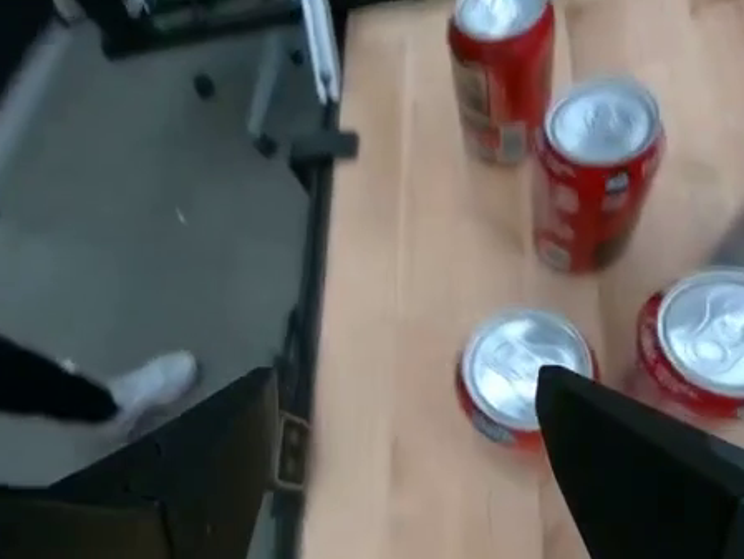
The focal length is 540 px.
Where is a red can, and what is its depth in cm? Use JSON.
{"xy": [724, 325], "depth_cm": 21.7}
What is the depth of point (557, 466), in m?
0.097
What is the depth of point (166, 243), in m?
1.588
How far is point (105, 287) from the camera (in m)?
1.587
